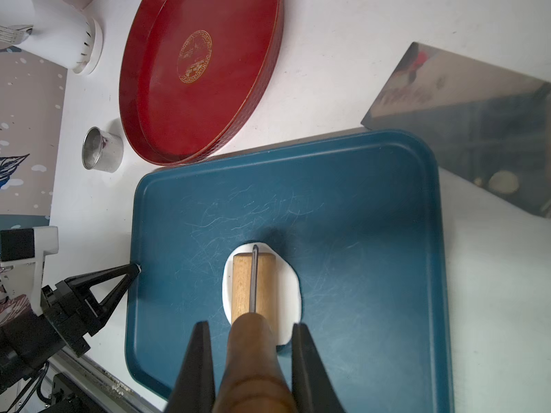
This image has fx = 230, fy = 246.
- What distance is the steel scraper blade at (493,143) from the camera at in m?
- 0.164 m
- What's the distance from my viewpoint to the spot at pixel (74,103) in m?
- 0.528 m
- From the viewpoint of this shot, is the spot at pixel (367,145) under 0.5 m away? (yes/no)
- yes
- Which is farther out, the spot at pixel (291,116) or the spot at pixel (506,301)?
- the spot at pixel (291,116)
